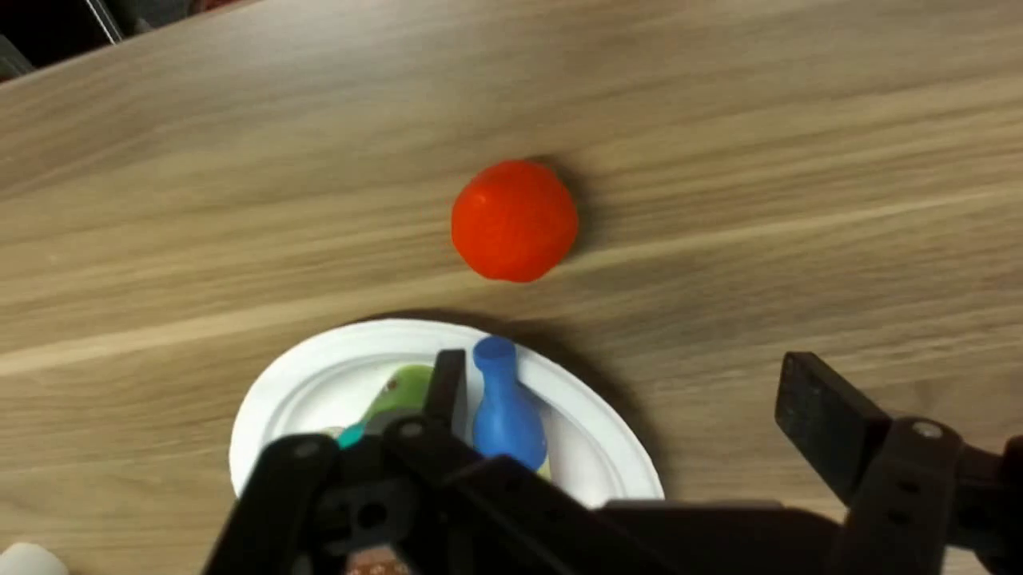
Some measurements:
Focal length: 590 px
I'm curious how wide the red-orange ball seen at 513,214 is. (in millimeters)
43 mm
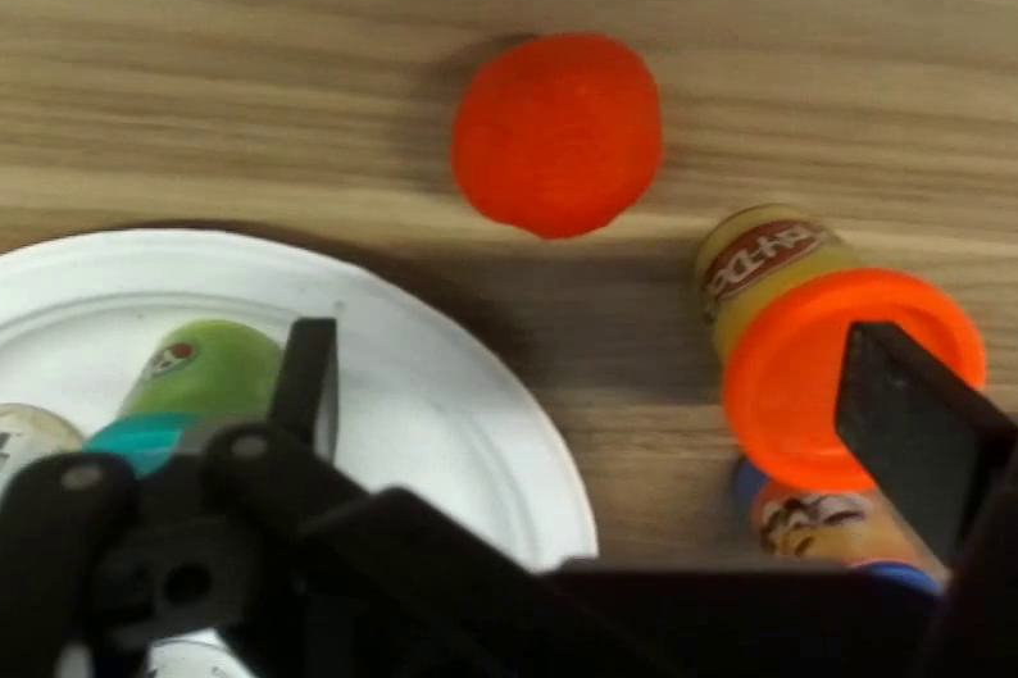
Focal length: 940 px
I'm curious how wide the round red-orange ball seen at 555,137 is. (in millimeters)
42 mm
